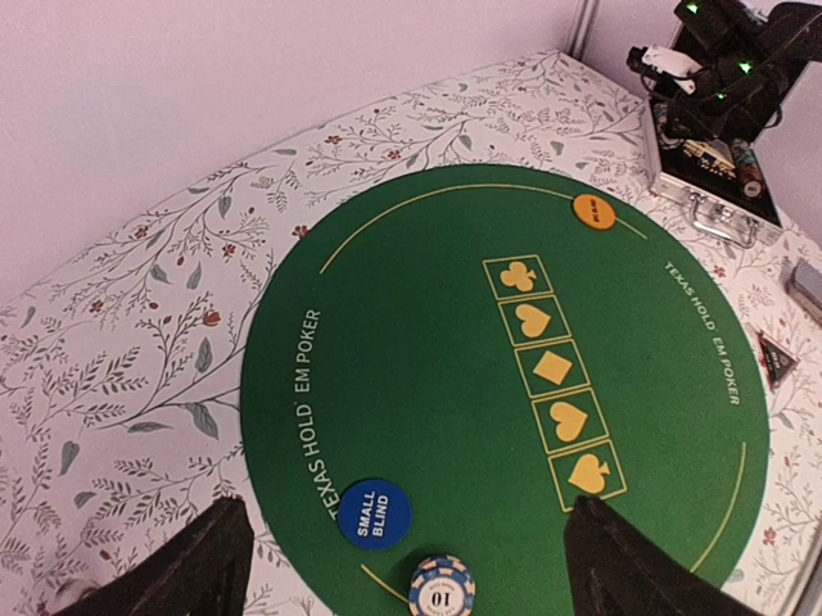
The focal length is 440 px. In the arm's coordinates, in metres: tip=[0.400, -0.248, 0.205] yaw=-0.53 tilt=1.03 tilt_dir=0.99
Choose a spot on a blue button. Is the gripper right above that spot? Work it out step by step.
Blue button: at (375, 513)
Where the gripper would land: (388, 547)
Offset right in the image: about -0.009 m
Offset up in the image: about 0.023 m
Image right, in the arm's axes = (cos(yaw), sin(yaw)) = (cos(-0.53), sin(-0.53)) = (0.863, -0.506)
Image up, in the arm's axes = (-sin(yaw), cos(yaw)) = (0.506, 0.863)
Move = offset right * image right + offset up * image up = -0.009 * (0.863, -0.506) + 0.023 * (0.506, 0.863) = (0.004, 0.024) m
New position = tip + move = (0.400, -0.248) + (0.004, 0.024) = (0.404, -0.224) m
Length of the move = sqrt(0.004^2 + 0.024^2) = 0.024 m
Lined up (within 0.02 m)? 0.024 >= 0.02, so no
